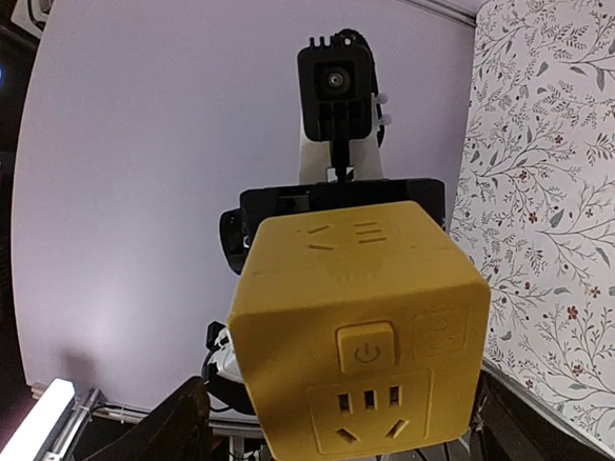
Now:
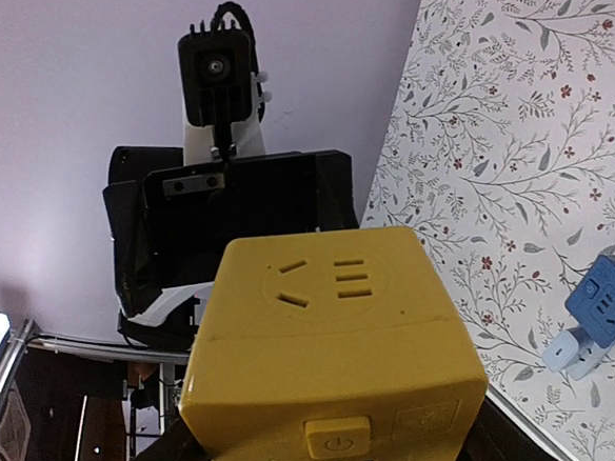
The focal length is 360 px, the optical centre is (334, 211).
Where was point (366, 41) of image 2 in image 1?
[427, 106]
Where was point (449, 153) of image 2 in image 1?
[522, 208]
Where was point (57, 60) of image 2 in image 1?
[124, 135]
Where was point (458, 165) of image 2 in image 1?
[533, 219]
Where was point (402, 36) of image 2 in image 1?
[460, 97]
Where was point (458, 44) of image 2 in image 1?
[517, 98]
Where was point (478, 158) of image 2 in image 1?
[553, 209]
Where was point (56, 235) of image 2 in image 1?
[125, 307]
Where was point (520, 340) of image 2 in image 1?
[613, 385]
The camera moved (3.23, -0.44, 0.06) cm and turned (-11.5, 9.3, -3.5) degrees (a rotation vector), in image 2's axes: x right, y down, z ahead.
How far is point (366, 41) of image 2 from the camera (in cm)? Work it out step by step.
In image 1: (427, 106)
Lens distortion: too large to triangulate
Estimated depth: about 70.6 cm
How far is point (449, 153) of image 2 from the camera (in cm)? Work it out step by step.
In image 1: (522, 208)
Lens distortion: too large to triangulate
Estimated depth: about 55.3 cm
